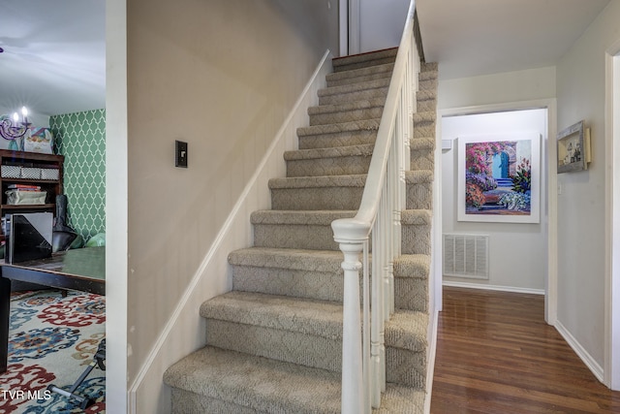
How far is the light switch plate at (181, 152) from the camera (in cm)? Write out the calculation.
Endpoints: (181, 141), (181, 167)
Physical size ≈ 12.1 cm
Apparent size = 167 - 141 = 26 px
Focal length ≈ 330 px
Distance = focal length · physical size / apparent size = 330 · 12.1 / 26 = 153.6 cm
